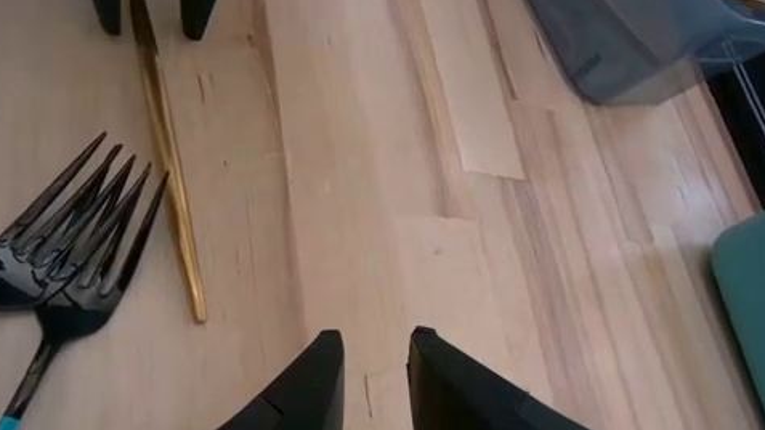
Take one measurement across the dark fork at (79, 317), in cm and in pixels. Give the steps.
Actual size: about 1.5 cm
Edge pixels: (53, 297), (95, 330)
Apparent size = sqrt((95 - 53)^2 + (330 - 297)^2) = 53 px
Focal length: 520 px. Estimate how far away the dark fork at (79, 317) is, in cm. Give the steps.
Distance from the camera = focal length * actual size / apparent size = 520 * 1.5 / 53 = 14.7 cm
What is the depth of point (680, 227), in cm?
32.0
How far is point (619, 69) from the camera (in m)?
0.297
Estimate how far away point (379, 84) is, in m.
0.242
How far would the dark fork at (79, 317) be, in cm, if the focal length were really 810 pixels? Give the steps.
Distance from the camera = focal length * actual size / apparent size = 810 * 1.5 / 53 = 22.9 cm
